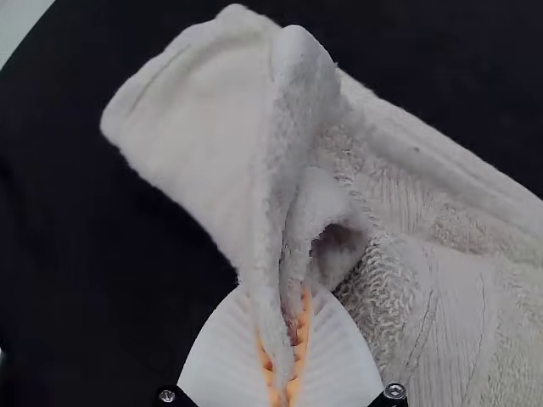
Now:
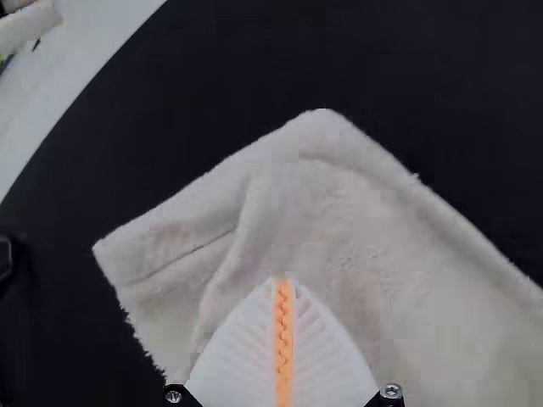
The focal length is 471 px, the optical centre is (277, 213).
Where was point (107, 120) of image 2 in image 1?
[68, 37]
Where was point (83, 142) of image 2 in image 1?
[46, 57]
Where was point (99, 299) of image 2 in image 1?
[74, 167]
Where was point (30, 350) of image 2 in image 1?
[8, 233]
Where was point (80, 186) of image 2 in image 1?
[47, 89]
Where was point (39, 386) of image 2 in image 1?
[18, 261]
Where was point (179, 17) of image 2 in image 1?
out of view
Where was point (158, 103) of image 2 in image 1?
[116, 15]
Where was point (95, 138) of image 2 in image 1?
[58, 52]
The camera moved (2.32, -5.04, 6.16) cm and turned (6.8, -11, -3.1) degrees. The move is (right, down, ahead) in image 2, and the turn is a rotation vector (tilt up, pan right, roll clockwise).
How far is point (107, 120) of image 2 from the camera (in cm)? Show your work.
In image 1: (68, 37)
Lens distortion: too large to triangulate
Estimated depth ~ 33.2 cm
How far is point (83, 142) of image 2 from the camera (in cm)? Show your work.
In image 1: (46, 57)
Lens distortion: too large to triangulate
Estimated depth ~ 33.9 cm
